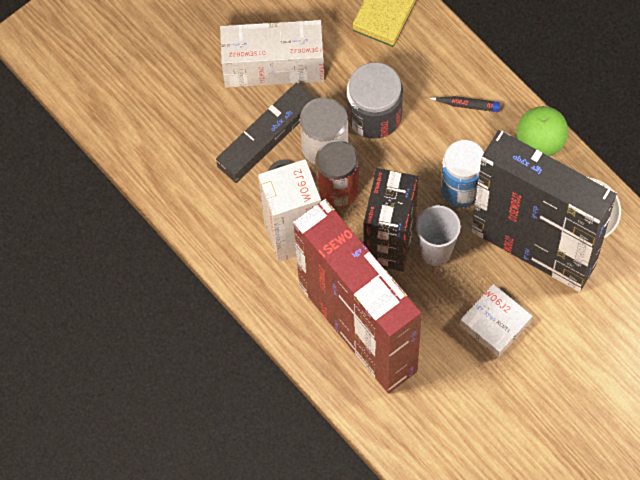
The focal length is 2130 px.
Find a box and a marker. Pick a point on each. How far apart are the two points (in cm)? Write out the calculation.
Box: pixel (541, 210), depth ≈ 309.4 cm
Marker: pixel (469, 103), depth ≈ 339.0 cm
Gap in the image plane ≈ 19.3 cm
Depth gap = 339.0 − 309.4 = 29.6 cm
Total distance = √(gap in the image plane² + depth gap²) = √(19.3² + 29.6²) = 35.3 cm
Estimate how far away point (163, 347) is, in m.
4.23
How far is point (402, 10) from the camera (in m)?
3.44
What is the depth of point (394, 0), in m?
3.45
